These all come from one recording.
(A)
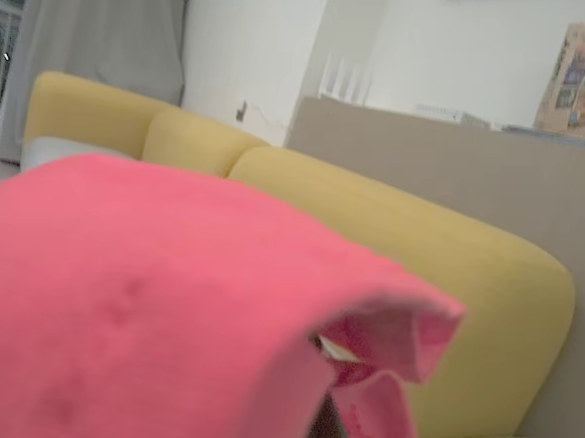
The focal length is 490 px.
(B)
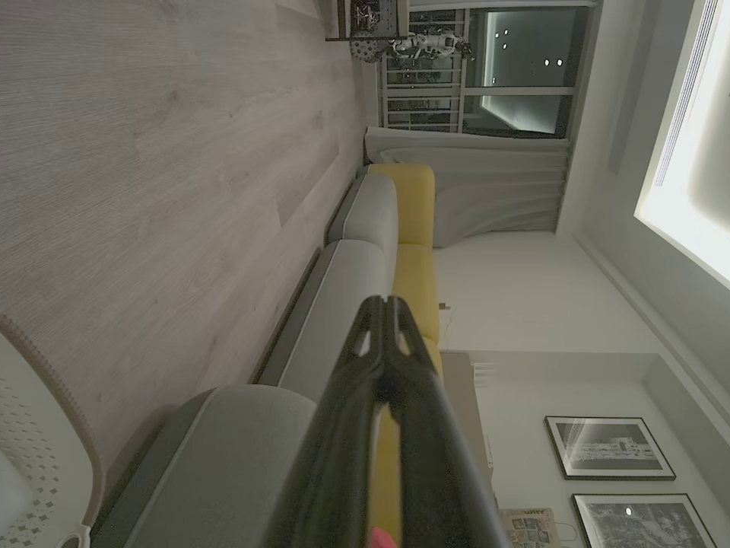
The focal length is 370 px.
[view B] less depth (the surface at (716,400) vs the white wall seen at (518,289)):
surface at (716,400)
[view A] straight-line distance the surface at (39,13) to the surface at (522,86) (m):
2.84
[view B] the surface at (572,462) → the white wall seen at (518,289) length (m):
1.40
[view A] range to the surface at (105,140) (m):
2.62
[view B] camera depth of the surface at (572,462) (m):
2.07
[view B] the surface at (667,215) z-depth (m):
2.86
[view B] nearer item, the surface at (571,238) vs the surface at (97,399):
surface at (97,399)
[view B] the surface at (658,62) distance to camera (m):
2.87
